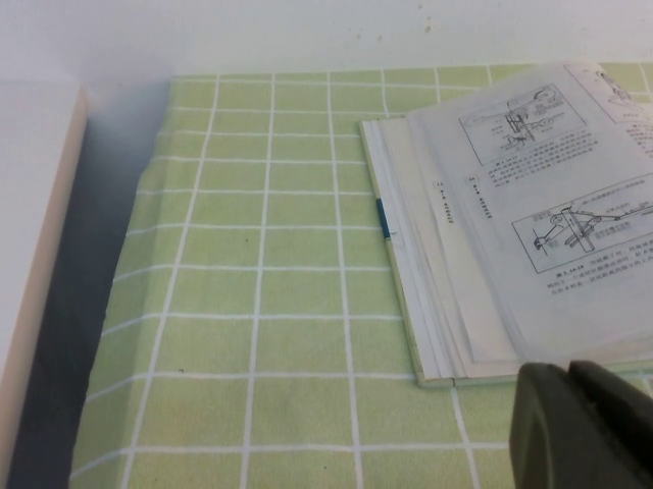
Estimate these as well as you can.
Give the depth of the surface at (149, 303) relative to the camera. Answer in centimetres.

35 cm.

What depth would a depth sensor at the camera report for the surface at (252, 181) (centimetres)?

45 cm.

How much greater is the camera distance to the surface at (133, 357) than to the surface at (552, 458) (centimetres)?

24 cm.

